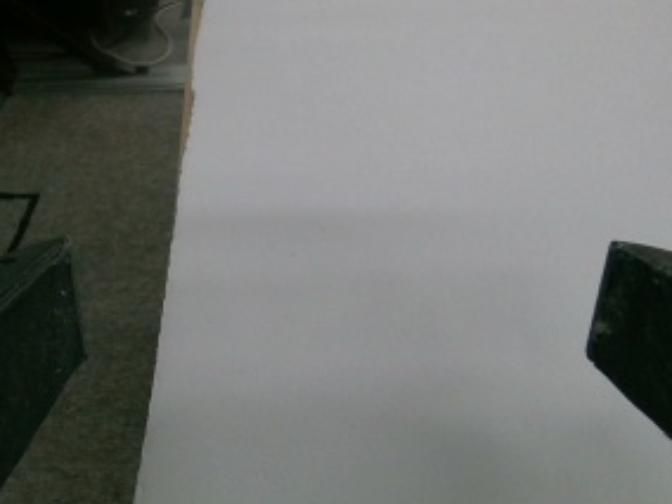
Operator: What's the camera's distance to pixel column 526, row 117? (in cm) No need to be exact. Spell it out.
Robot: Twenty-one centimetres
Operator: What's the camera depth reading for pixel column 528, row 228? (in cm) No need to be exact. Spell it out.
Robot: Eighteen centimetres
Operator: does pixel column 228, row 401 sit further than 7 centimetres away from the lens
Robot: Yes
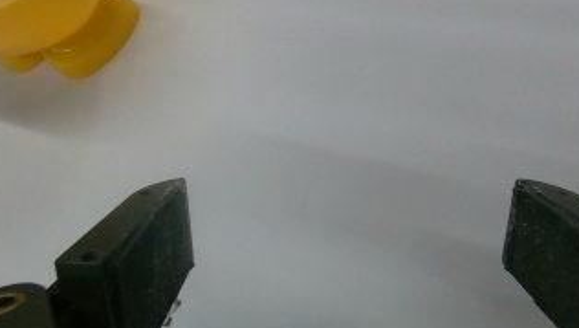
Operator: What's the camera's distance to pixel column 356, row 283? (in cm) No need to be exact. Spell it out.
Robot: Thirteen centimetres
Operator: What's the camera depth reading for pixel column 35, row 323? (in cm) No need to be exact. Spell it out.
Robot: Six centimetres
Operator: does pixel column 451, row 180 sit further than 5 centimetres away from the lens
Robot: Yes
